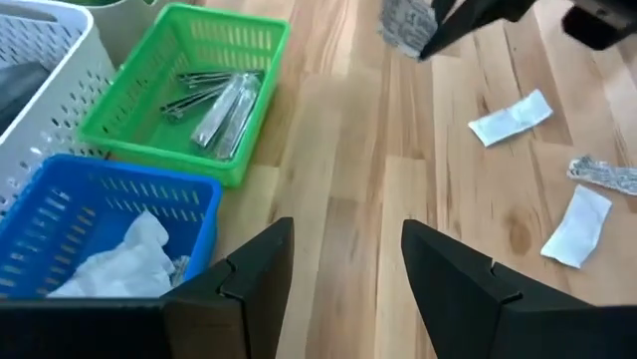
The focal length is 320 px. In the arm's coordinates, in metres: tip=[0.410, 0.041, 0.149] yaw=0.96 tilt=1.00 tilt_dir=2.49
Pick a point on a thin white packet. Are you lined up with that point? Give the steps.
Thin white packet: pixel (510, 121)
Spot straight below the gripper: (325, 329)
Gap right in the picture ~ 0.179 m
Gap up in the picture ~ 0.182 m
Picture right, in the arm's axes = (cos(yaw), sin(yaw)) = (cos(0.96), sin(0.96)) = (0.574, 0.819)
Picture up, in the arm's axes = (-sin(yaw), cos(yaw)) = (-0.819, 0.574)
Move = gap right * picture right + gap up * picture up = 0.179 * (0.574, 0.819) + 0.182 * (-0.819, 0.574) = (-0.046, 0.251) m
Target = tip + move = (0.410, 0.041) + (-0.046, 0.251) = (0.364, 0.292) m
Distance to move = sqrt((-0.046)**2 + 0.251**2) = 0.255 m
Lined up (within 0.02 m)? 0.255 >= 0.02, so no
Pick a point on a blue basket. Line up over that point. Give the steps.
Blue basket: pixel (85, 197)
Spot straight below the gripper: (325, 329)
Gap right in the picture ~ -0.168 m
Gap up in the picture ~ 0.074 m
Picture right, in the arm's axes = (cos(yaw), sin(yaw)) = (cos(0.96), sin(0.96)) = (0.574, 0.819)
Picture up, in the arm's axes = (-sin(yaw), cos(yaw)) = (-0.819, 0.574)
Move = gap right * picture right + gap up * picture up = -0.168 * (0.574, 0.819) + 0.074 * (-0.819, 0.574) = (-0.157, -0.095) m
Target = tip + move = (0.410, 0.041) + (-0.157, -0.095) = (0.253, -0.054) m
Distance to move = sqrt((-0.157)**2 + (-0.095)**2) = 0.184 m
Lined up before the move (within 0.02 m)? 0.184 >= 0.02, so no
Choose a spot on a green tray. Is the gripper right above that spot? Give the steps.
Green tray: pixel (200, 39)
Spot straight below the gripper: (325, 329)
Gap right in the picture ~ -0.118 m
Gap up in the picture ~ 0.236 m
Picture right, in the arm's axes = (cos(yaw), sin(yaw)) = (cos(0.96), sin(0.96)) = (0.574, 0.819)
Picture up, in the arm's axes = (-sin(yaw), cos(yaw)) = (-0.819, 0.574)
Move = gap right * picture right + gap up * picture up = -0.118 * (0.574, 0.819) + 0.236 * (-0.819, 0.574) = (-0.261, 0.039) m
Target = tip + move = (0.410, 0.041) + (-0.261, 0.039) = (0.149, 0.080) m
Distance to move = sqrt((-0.261)**2 + 0.039**2) = 0.264 m
Lined up (within 0.02 m)? 0.264 >= 0.02, so no
